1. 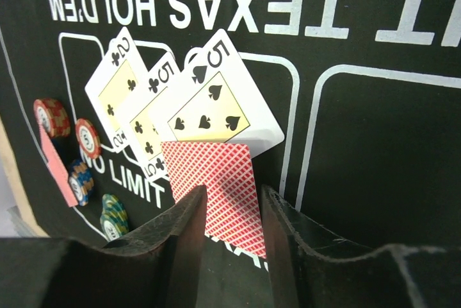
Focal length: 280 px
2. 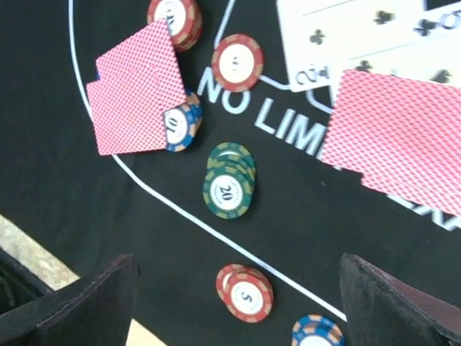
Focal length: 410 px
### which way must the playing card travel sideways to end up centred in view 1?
right

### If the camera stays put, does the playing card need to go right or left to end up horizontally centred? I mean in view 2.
right

